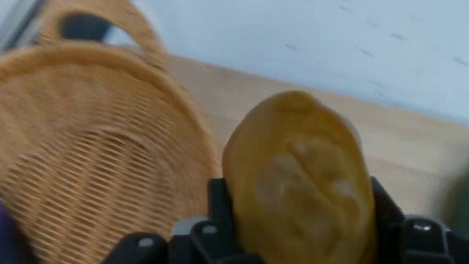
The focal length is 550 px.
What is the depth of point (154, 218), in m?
0.43
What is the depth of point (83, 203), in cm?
45.4
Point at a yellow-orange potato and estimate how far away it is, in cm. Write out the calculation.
Location: (300, 189)
Edge pixels: (233, 215), (370, 180)
Size in pixels = sqrt((370 - 233)^2 + (215 - 180)^2) = 141 px
Actual size ≈ 3.9 cm
Distance from the camera = focal length * actual size / size in pixels = 550 * 3.9 / 141 = 15.2 cm
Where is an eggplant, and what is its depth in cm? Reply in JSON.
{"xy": [4, 259], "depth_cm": 42.2}
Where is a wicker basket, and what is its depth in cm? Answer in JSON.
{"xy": [82, 158], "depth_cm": 47.0}
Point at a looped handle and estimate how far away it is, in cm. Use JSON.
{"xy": [95, 13], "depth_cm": 40.1}
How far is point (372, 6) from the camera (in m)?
0.51
